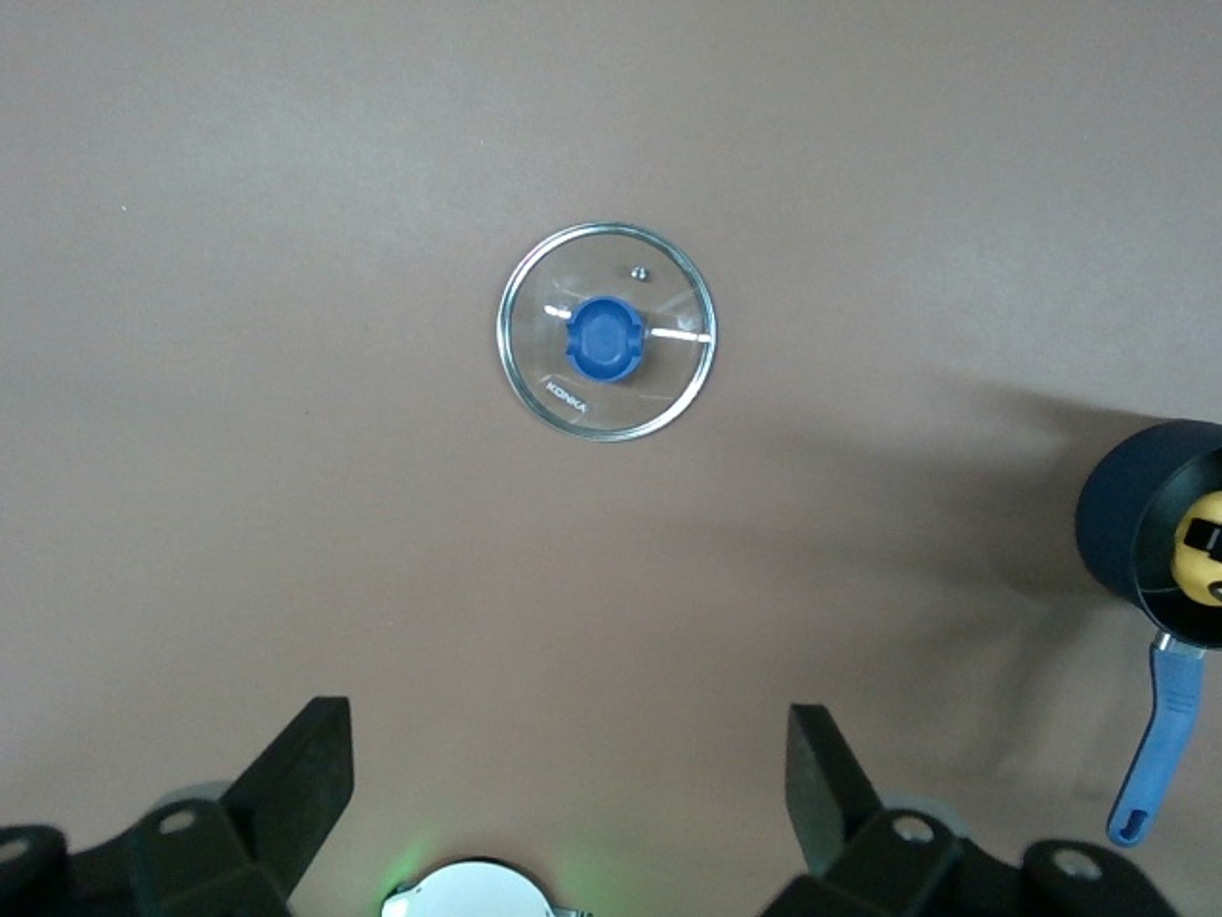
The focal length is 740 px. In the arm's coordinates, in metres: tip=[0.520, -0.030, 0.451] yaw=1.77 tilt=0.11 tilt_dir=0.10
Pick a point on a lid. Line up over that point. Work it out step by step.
Lid: pixel (604, 323)
Spot straight below the gripper: (610, 436)
Error right in the image ~ -0.001 m
Error up in the image ~ 0.091 m
Image right, in the arm's axes = (cos(yaw), sin(yaw)) = (cos(1.77), sin(1.77)) = (-0.198, 0.980)
Image up, in the arm's axes = (-sin(yaw), cos(yaw)) = (-0.980, -0.198)
Move = error right * image right + error up * image up = -0.001 * (-0.198, 0.980) + 0.091 * (-0.980, -0.198) = (-0.089, -0.019) m
New position = tip + move = (0.520, -0.030) + (-0.089, -0.019) = (0.431, -0.049) m
Length of the move = sqrt((-0.089)**2 + (-0.019)**2) = 0.091 m
Lined up to begin with (within 0.02 m)? 0.091 >= 0.02, so no
